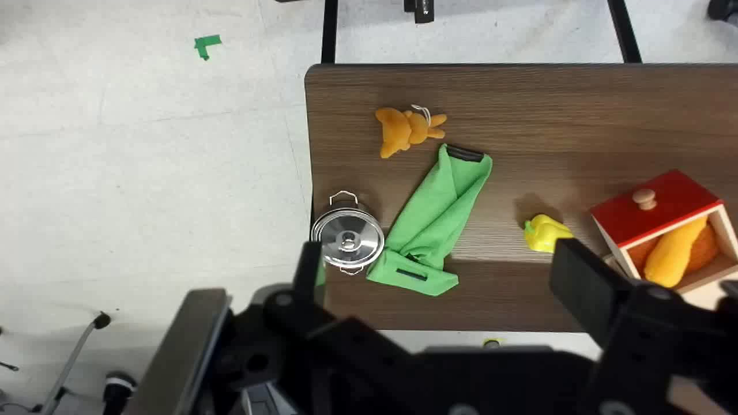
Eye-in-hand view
What is the depth value of point (450, 173)?
0.56 m.
Which would the camera see as farther away: the table at (548, 104) or point (79, 287)?
Point (79, 287).
